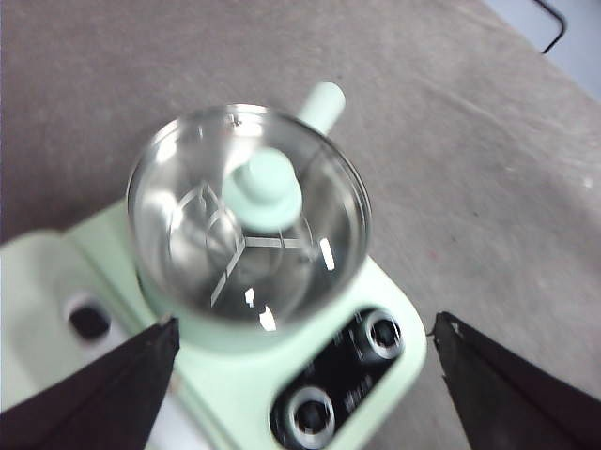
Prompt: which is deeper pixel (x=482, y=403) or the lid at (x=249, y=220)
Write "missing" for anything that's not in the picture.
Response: the lid at (x=249, y=220)

